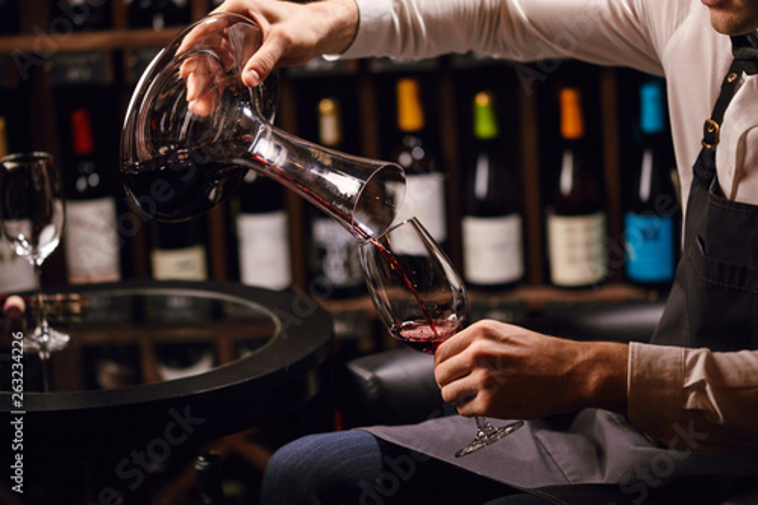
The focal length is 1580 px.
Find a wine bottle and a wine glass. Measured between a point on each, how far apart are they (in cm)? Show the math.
Wine bottle: at (652, 197), depth ≈ 243.5 cm
Wine glass: at (420, 299), depth ≈ 148.4 cm
Offset across the image ≈ 40.5 cm
Depth offset = 243.5 − 148.4 = 95.1 cm
Distance = √(offset across the image² + depth offset²) = √(40.5² + 95.1²) = 103.4 cm
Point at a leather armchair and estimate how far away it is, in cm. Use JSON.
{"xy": [413, 369], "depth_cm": 174.5}
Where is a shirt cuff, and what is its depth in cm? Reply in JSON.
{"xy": [655, 388], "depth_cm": 141.9}
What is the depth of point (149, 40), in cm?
233.8
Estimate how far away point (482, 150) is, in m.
2.511
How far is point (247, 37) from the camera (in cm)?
158.9
